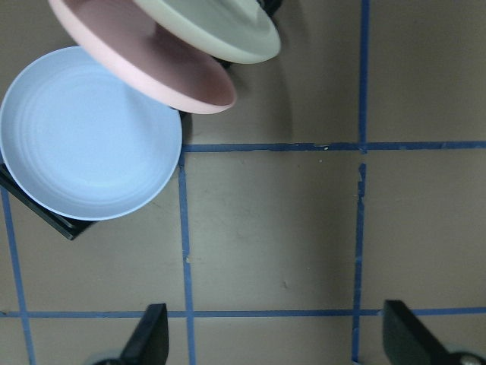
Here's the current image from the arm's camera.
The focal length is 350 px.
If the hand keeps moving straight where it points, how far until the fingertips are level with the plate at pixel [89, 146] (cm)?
28.3 centimetres
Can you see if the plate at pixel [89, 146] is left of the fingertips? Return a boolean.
true
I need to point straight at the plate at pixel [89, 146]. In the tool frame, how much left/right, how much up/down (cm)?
left: 20.6 centimetres, then up: 7.2 centimetres
